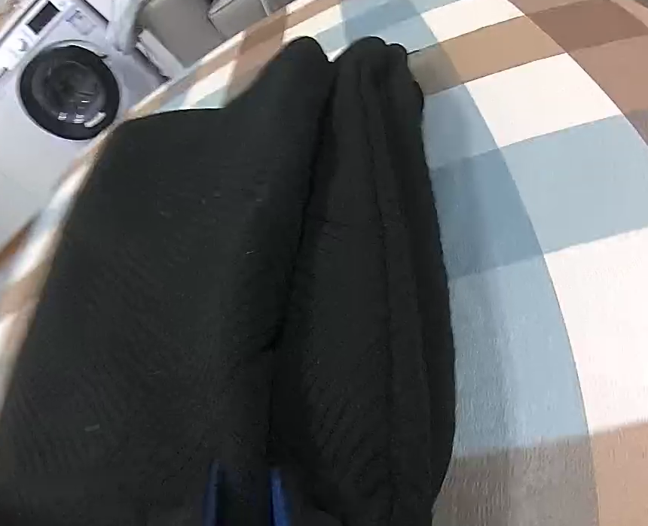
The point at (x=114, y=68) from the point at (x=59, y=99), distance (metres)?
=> 0.352
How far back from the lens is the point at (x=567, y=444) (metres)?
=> 0.107
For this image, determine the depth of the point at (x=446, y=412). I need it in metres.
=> 0.129
